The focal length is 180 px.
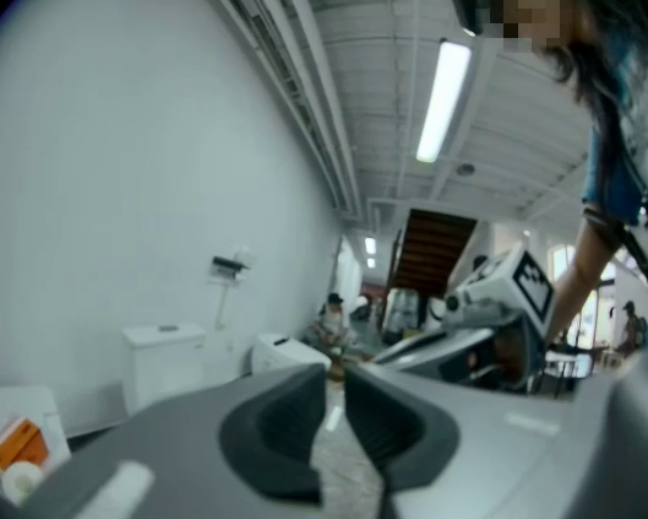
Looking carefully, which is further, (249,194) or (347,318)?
(347,318)

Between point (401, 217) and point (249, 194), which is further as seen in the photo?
point (401, 217)

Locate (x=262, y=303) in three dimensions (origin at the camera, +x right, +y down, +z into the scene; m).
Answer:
(-0.606, 0.429, 1.749)

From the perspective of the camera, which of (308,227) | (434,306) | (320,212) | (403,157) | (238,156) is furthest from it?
(434,306)

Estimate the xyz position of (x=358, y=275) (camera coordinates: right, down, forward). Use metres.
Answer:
(1.020, 0.471, 5.396)

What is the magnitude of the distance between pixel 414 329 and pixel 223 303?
2.957 metres

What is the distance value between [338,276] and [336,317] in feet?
5.754

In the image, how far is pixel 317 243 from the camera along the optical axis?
9.592 ft

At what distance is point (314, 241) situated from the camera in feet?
9.162

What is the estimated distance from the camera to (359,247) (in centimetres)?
511.3

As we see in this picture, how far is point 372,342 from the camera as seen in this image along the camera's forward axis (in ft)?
9.800

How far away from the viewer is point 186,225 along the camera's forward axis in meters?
0.937

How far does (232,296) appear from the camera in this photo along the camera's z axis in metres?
1.349

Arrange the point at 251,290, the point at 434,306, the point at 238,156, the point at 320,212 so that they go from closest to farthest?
the point at 238,156, the point at 251,290, the point at 320,212, the point at 434,306

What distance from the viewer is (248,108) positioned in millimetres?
1143

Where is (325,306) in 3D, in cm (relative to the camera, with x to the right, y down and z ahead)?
(1.6, 71.0, 275.1)

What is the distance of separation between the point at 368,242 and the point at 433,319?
2597mm

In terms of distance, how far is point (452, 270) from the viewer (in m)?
3.562

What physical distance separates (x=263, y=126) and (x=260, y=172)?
39.5 centimetres

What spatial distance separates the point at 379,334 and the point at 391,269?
1604mm

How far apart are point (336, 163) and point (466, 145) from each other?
1.580 metres

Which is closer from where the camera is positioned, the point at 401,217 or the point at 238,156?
the point at 238,156

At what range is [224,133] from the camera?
103.3cm
